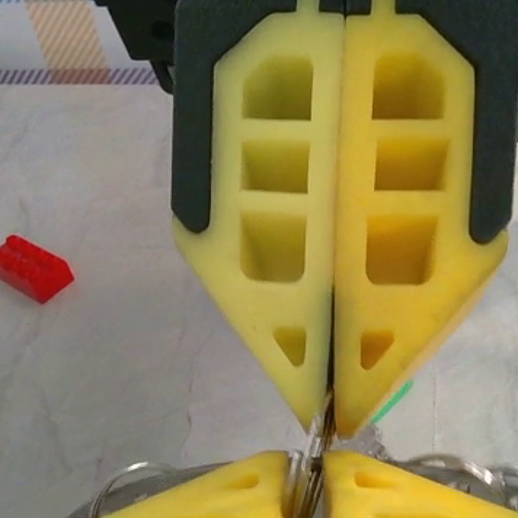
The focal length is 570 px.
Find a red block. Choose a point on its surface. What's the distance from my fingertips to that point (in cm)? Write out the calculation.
Where the fingertips would meet: pixel (306, 482), depth ~ 9.3 cm
Red block: pixel (34, 271), depth ~ 41.7 cm
Ahead = object depth - fingertip depth = 41.7 - 9.3 = 32.4 cm
Right of the fingertips ~ -19.7 cm
Down from the fingertips ~ -3.2 cm
Total distance = sqrt(ahead**2 + right**2 + down**2) = sqrt(32.4**2 + (-19.7)**2 + (-3.2)**2) = 38.1 cm
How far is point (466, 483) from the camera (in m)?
0.29
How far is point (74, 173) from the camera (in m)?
0.55
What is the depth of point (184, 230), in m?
0.09
